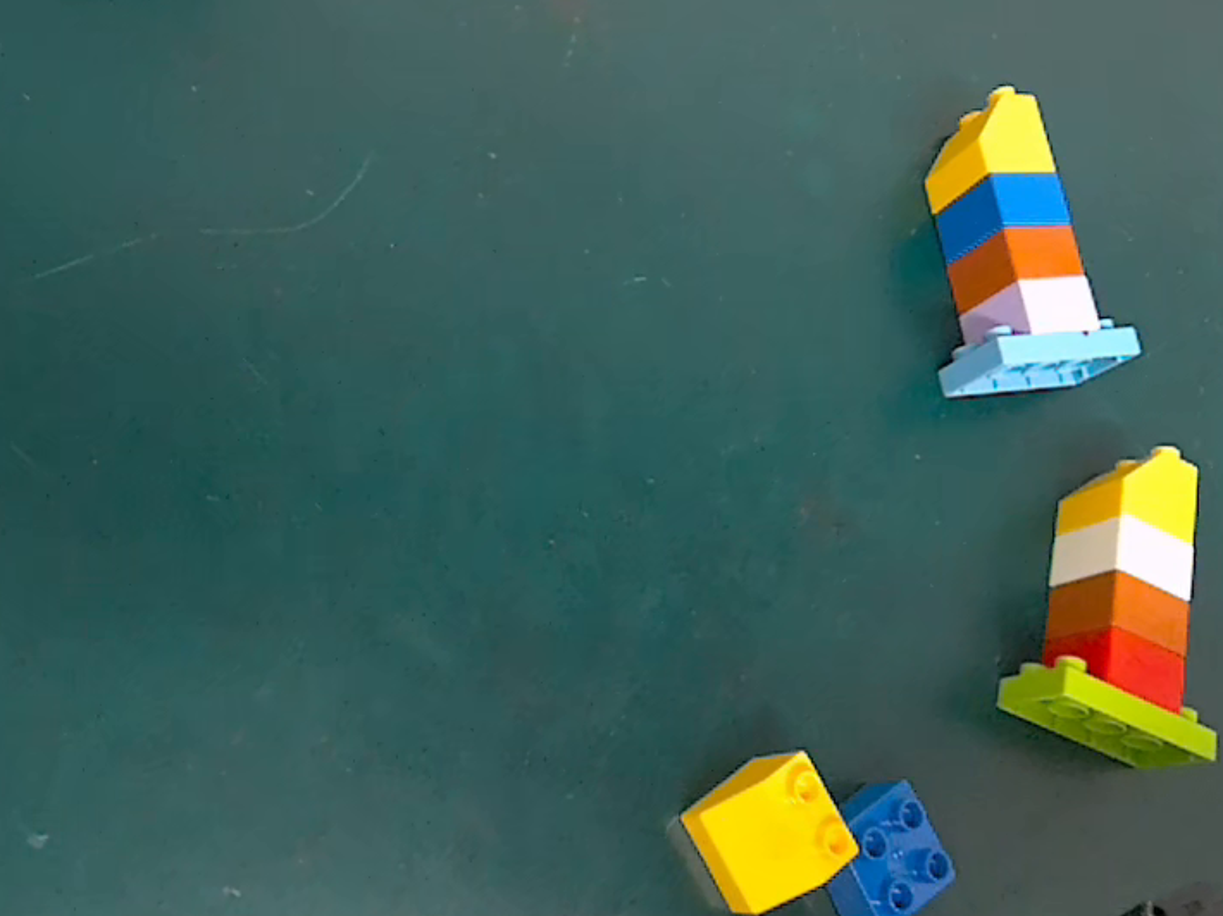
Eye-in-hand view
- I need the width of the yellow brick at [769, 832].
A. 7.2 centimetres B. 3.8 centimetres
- B
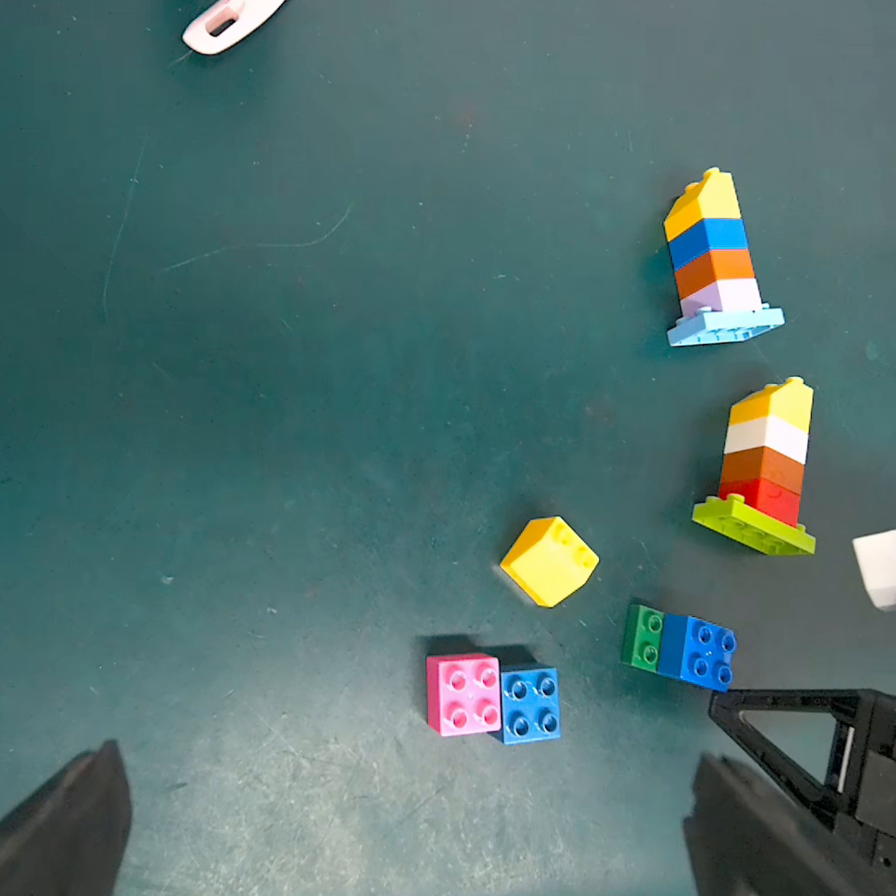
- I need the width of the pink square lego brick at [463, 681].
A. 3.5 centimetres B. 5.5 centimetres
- A
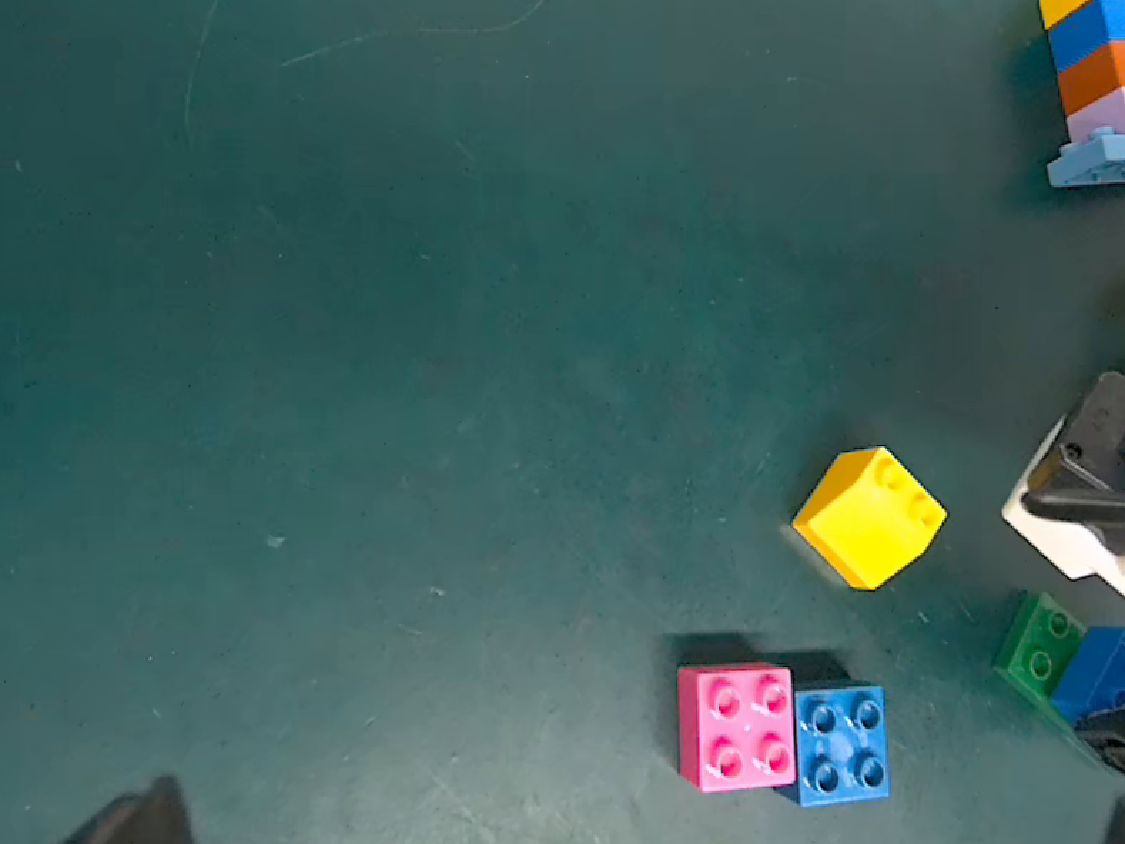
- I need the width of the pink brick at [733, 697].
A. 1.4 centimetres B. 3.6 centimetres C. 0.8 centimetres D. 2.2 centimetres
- B
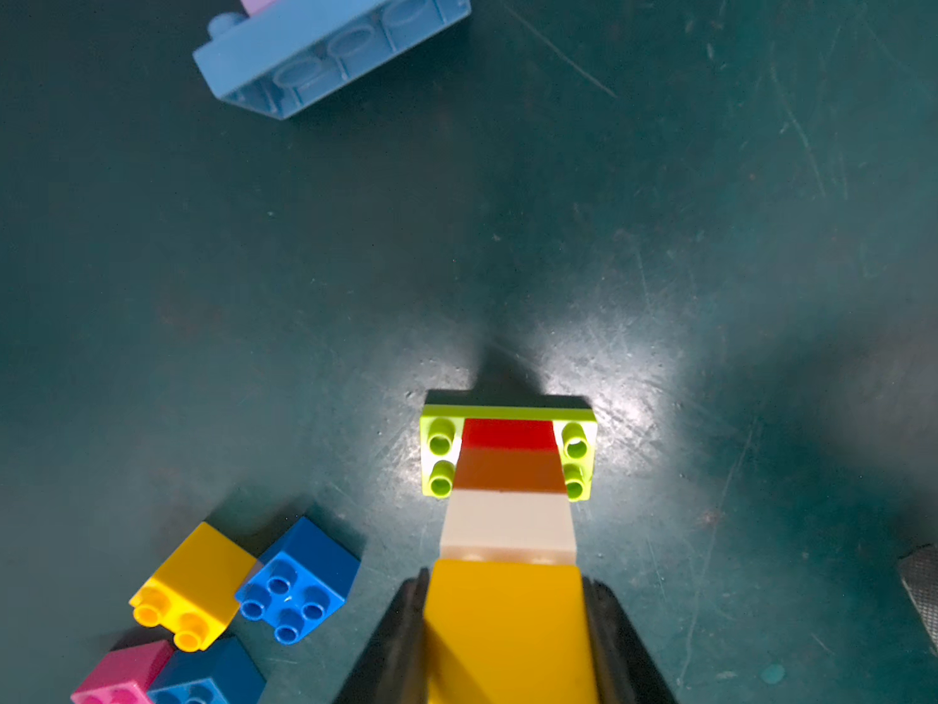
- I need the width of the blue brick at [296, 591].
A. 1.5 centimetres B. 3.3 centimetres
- B
